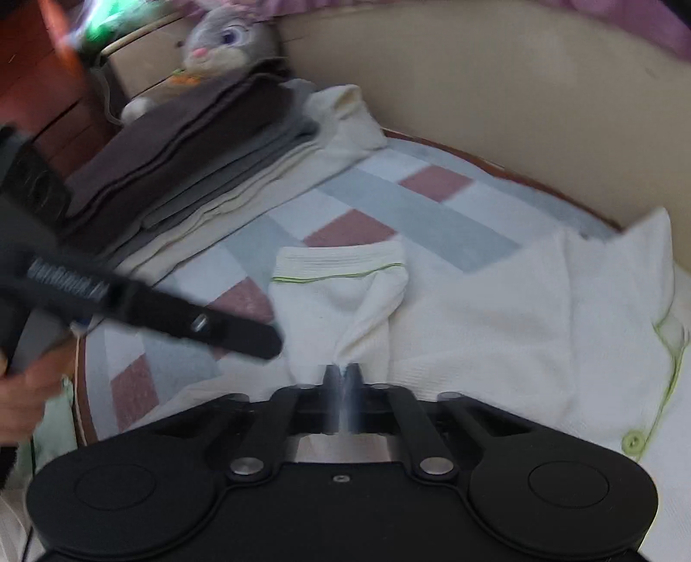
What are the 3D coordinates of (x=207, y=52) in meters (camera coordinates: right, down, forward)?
(-0.253, -0.470, 0.442)

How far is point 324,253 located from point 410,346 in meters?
0.120

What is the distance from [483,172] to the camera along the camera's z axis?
0.324 metres

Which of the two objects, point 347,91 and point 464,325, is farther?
point 347,91

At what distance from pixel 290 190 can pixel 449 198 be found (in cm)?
18.6

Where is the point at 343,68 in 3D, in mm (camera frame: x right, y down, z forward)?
(5, -372, 422)

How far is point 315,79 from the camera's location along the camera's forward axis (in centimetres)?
49.0

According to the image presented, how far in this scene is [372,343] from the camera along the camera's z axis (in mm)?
179

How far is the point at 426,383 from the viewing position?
0.166 meters

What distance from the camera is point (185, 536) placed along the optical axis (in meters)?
0.036

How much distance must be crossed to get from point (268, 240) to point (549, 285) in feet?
0.864

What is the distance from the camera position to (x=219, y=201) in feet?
1.139

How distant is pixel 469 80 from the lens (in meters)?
0.280

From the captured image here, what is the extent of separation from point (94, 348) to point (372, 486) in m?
0.368

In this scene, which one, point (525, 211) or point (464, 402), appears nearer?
point (464, 402)

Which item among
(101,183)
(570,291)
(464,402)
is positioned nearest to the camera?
(464,402)

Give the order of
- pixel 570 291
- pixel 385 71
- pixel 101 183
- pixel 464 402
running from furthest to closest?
pixel 385 71
pixel 101 183
pixel 570 291
pixel 464 402

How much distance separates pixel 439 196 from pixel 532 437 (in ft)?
0.943

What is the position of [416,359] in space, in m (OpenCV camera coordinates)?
(0.043, 0.033, 0.178)

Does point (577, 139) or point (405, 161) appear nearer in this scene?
point (577, 139)

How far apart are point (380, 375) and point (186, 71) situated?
66.0 centimetres

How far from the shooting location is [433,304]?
0.217 m

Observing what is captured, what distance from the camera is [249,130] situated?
315 mm
